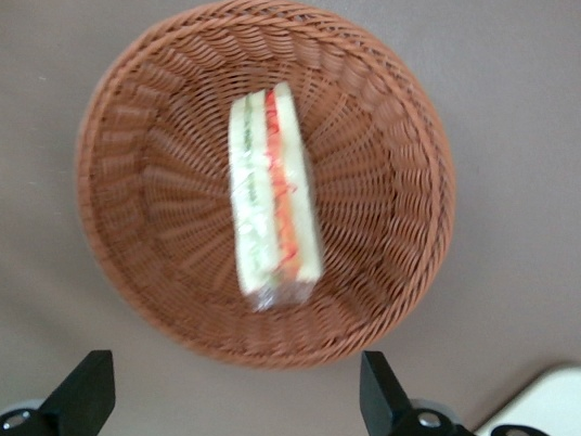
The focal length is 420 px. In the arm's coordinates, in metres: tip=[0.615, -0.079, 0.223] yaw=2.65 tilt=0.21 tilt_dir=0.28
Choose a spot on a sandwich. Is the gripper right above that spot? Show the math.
Sandwich: at (271, 201)
Going straight down, the gripper lands at: (275, 258)
Error right in the picture ≈ -0.006 m
Error up in the picture ≈ 0.030 m
Picture right, in the arm's axes = (cos(yaw), sin(yaw)) = (cos(2.65), sin(2.65)) = (-0.882, 0.472)
Picture up, in the arm's axes = (-sin(yaw), cos(yaw)) = (-0.472, -0.882)
Move = error right × picture right + error up × picture up = -0.006 × (-0.882, 0.472) + 0.030 × (-0.472, -0.882) = (-0.009, -0.029) m
New position = tip + move = (0.615, -0.079) + (-0.009, -0.029) = (0.606, -0.108) m
Length of the move = √((-0.009)² + (-0.029)²) = 0.030 m
Lined up (within 0.02 m)? 0.030 ≥ 0.02, so no
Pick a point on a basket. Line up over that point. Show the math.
Basket: at (140, 174)
Going straight down, the gripper lands at: (275, 258)
Error right in the picture ≈ -0.133 m
Error up in the picture ≈ 0.028 m
Picture right, in the arm's axes = (cos(yaw), sin(yaw)) = (cos(2.65), sin(2.65)) = (-0.882, 0.472)
Picture up, in the arm's axes = (-sin(yaw), cos(yaw)) = (-0.472, -0.882)
Move = error right × picture right + error up × picture up = -0.133 × (-0.882, 0.472) + 0.028 × (-0.472, -0.882) = (0.104, -0.087) m
New position = tip + move = (0.615, -0.079) + (0.104, -0.087) = (0.719, -0.166) m
Length of the move = √(0.104² + (-0.087)²) = 0.136 m
Lined up before the move (within 0.02 m)? 0.136 ≥ 0.02, so no
